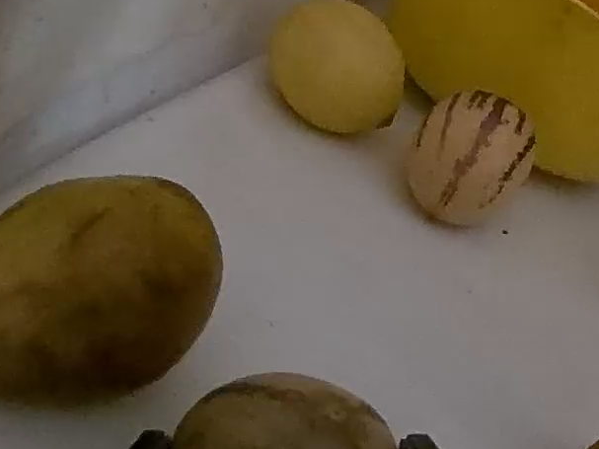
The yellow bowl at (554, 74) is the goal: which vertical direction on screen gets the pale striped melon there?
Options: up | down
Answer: up
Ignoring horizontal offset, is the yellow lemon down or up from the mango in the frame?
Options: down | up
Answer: up
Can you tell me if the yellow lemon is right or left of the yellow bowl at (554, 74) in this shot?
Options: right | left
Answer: left
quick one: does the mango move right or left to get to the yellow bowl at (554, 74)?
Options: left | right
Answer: right
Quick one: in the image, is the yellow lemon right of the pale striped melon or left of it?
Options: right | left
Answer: left
